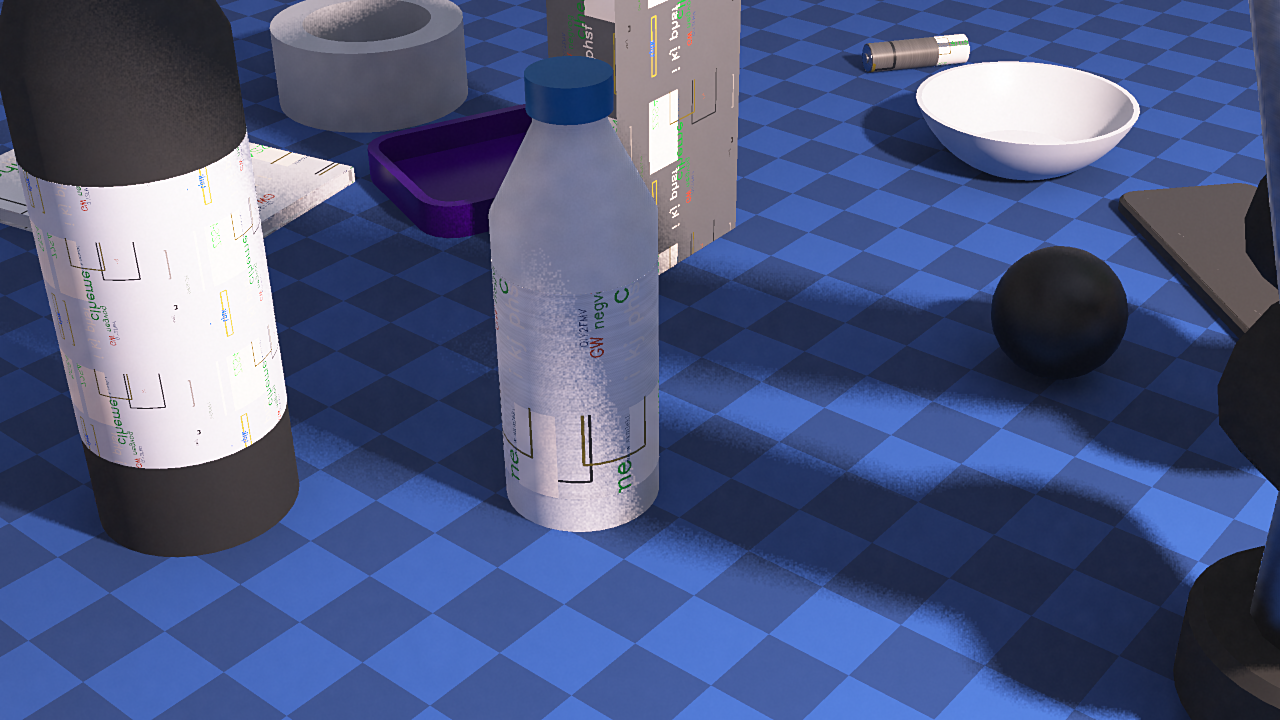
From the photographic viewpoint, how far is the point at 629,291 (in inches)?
21.75

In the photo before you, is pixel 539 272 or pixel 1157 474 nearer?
pixel 539 272

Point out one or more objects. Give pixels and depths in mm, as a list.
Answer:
- phone (1205, 245): 774 mm
- ball (1059, 312): 651 mm

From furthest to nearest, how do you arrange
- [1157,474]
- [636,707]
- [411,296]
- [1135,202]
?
[1135,202], [411,296], [1157,474], [636,707]

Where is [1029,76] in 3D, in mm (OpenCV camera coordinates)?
(223, -163, 912)

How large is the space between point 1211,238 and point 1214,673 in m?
0.347

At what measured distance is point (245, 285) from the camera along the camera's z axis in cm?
55.4

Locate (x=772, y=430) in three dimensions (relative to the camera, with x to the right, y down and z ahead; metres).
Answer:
(0.055, 0.029, 0.655)

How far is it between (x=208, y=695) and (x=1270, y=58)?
374 mm

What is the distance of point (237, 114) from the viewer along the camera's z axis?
53.3 centimetres

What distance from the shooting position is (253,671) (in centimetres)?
53.4

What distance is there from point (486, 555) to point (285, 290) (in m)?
0.234

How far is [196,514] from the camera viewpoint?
0.579m

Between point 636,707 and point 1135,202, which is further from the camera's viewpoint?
point 1135,202

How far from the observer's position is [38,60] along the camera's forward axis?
49.2cm

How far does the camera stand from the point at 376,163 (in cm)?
85.0

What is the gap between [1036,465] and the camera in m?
0.632

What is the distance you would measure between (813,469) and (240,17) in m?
0.644
